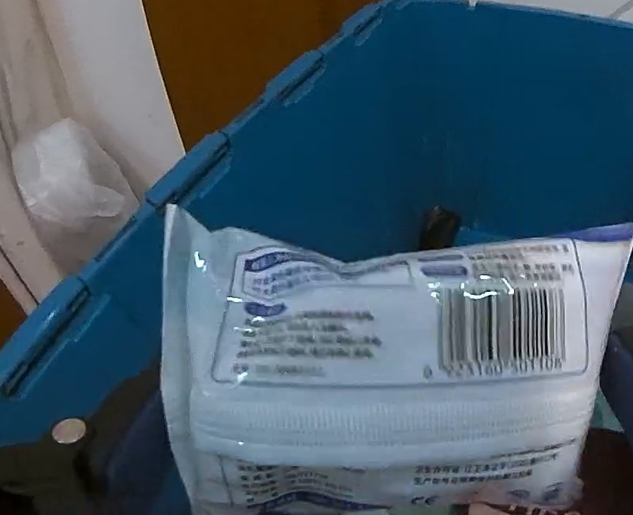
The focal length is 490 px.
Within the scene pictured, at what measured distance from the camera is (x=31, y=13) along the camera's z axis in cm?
99.9

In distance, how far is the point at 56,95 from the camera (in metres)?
1.128

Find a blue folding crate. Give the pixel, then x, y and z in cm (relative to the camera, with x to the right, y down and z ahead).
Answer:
[485, 101], at (17.3, -16.0, 46.3)

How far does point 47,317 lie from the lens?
19.4cm

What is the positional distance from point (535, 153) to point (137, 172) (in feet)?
3.434

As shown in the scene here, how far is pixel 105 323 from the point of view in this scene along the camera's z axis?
0.712 feet

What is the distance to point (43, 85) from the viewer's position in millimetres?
1101

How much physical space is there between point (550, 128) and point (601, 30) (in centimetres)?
11.9

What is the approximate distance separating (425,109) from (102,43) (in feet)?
2.736

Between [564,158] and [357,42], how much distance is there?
253 millimetres

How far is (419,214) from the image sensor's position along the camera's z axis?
54.5cm

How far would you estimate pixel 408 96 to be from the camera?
1.543ft

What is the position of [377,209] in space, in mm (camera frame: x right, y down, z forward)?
(58, -45, 456)

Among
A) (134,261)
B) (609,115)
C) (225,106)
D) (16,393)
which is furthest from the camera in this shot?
(225,106)

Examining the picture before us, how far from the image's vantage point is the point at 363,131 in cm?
40.8

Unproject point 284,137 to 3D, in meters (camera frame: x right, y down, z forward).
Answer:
(-0.022, -0.079, 0.320)

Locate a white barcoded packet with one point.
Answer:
[390, 353]

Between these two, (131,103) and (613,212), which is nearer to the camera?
(613,212)

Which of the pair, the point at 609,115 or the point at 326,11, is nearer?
the point at 609,115
